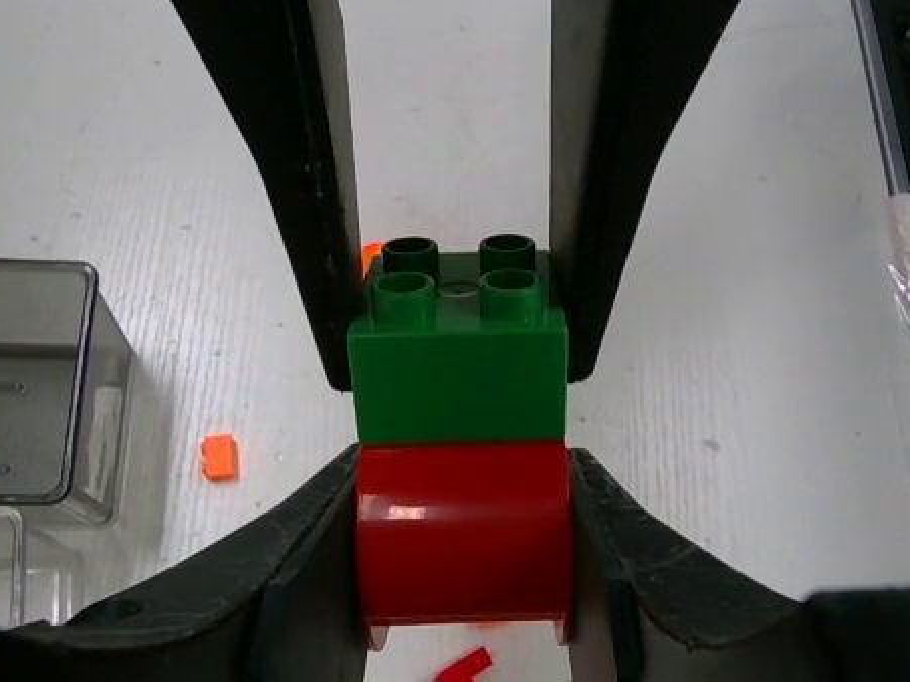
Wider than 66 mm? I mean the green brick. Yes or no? No
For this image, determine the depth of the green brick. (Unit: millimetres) 113
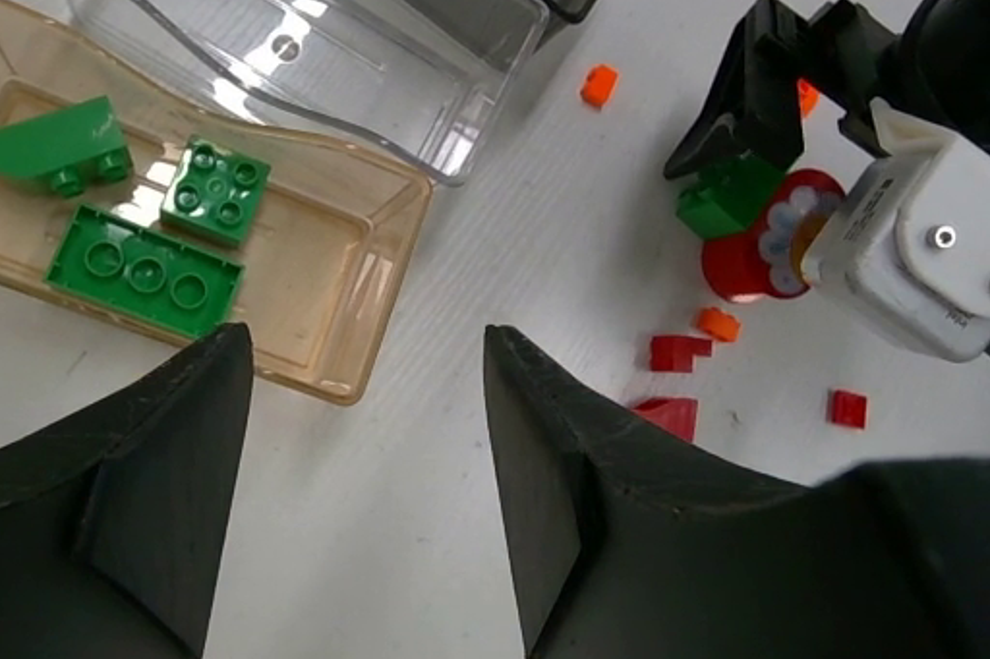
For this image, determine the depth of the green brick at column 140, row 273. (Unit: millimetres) 275
